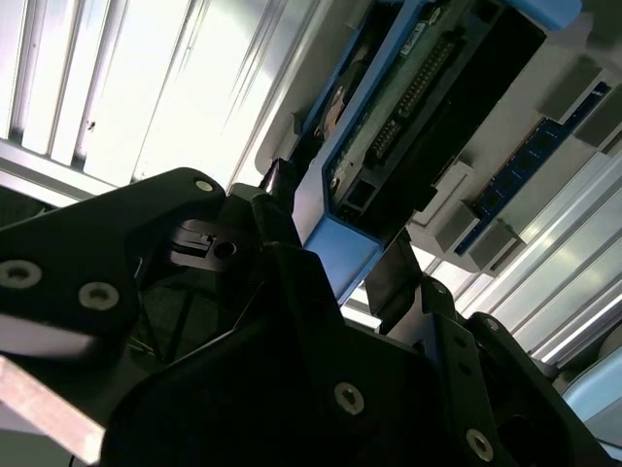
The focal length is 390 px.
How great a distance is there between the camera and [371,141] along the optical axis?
110mm

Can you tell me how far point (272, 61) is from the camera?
0.23m

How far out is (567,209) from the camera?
29.8cm

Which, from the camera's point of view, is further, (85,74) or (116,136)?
(116,136)

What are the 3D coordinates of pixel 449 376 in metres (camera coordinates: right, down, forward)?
(0.031, 0.032, 0.084)

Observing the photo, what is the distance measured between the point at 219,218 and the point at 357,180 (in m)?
0.04

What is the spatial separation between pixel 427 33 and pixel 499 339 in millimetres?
90

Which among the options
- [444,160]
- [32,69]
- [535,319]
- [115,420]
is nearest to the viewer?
[115,420]

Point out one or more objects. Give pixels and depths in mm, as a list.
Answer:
- disk (408,97): 102 mm

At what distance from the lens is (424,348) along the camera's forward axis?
0.325 feet

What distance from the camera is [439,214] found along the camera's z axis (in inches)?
11.01

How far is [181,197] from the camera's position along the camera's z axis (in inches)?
3.85

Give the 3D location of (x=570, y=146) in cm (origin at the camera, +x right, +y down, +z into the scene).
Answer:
(18.0, -5.8, 26.3)

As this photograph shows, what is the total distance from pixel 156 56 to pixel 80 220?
190 mm

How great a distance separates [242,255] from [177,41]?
0.18m

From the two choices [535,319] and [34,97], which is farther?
[535,319]

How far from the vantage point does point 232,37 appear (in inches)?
8.95

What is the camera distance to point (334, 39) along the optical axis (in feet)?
0.74
